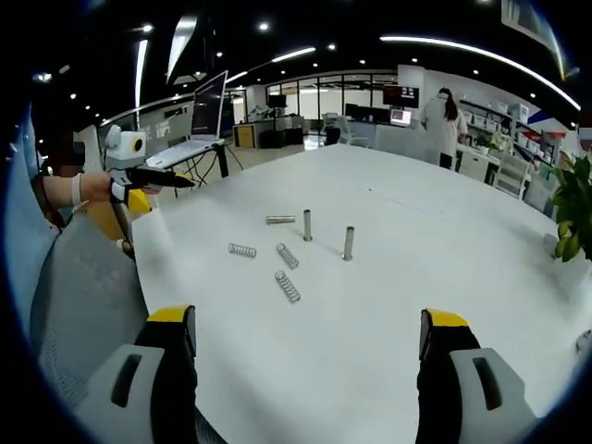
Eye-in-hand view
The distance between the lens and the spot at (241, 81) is 16 feet.
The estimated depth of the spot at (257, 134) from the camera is 15 feet.
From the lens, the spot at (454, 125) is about 5 feet away.
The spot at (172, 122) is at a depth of 14 feet.
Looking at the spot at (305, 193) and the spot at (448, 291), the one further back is the spot at (305, 193).
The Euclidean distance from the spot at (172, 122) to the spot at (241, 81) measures 8 feet.
